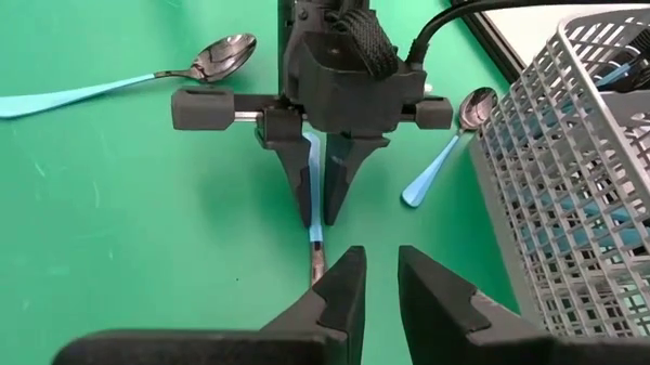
**Question:** If the light-blue handle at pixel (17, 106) is the target, which direction of camera turn would worsen the aim, left or right?
1) right 2) left
**Answer:** 1) right

**Question:** If you push the light-blue handle toward the centre of the photo, on which side of it are you, left or right?
1) left 2) right
**Answer:** 1) left

